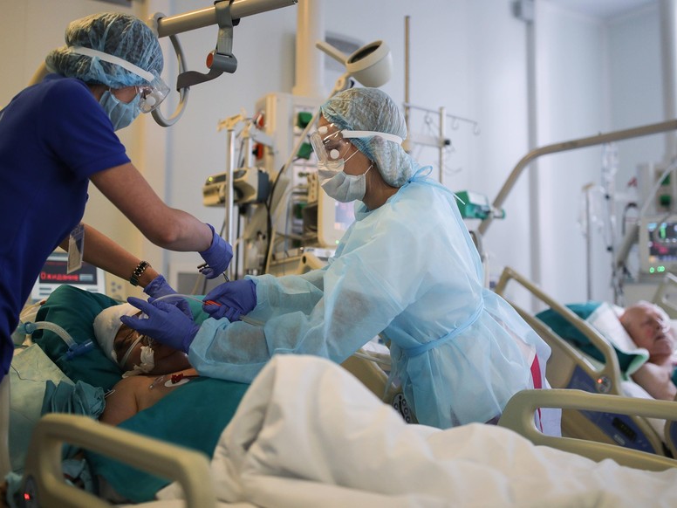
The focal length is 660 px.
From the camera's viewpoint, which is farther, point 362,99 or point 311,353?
point 362,99

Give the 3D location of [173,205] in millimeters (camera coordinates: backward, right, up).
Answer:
(-5077, -1270, 372)

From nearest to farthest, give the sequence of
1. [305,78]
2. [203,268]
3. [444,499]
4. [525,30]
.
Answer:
1. [444,499]
2. [203,268]
3. [305,78]
4. [525,30]

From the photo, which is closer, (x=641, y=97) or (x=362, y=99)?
(x=362, y=99)

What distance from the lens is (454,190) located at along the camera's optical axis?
646 cm

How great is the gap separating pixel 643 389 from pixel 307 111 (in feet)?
8.43

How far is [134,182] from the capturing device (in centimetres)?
131

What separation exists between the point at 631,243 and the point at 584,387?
2.98m

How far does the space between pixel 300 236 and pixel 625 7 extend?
565 cm

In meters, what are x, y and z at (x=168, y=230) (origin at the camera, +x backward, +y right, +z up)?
(-1.40, -0.36, 0.05)

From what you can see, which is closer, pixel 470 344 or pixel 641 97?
pixel 470 344

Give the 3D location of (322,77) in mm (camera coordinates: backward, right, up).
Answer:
(-4838, -118, 1287)

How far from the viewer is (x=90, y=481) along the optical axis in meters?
1.34

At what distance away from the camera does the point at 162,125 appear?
1997 millimetres

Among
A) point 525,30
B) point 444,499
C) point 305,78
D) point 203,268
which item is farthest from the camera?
point 525,30

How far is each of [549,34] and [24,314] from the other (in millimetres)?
6823

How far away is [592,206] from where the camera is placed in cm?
698

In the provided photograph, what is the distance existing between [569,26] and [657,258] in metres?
3.44

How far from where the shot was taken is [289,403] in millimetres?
917

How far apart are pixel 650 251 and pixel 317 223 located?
3015 millimetres

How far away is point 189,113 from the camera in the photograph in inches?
203

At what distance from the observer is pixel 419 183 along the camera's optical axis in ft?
6.10

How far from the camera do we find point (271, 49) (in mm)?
5544
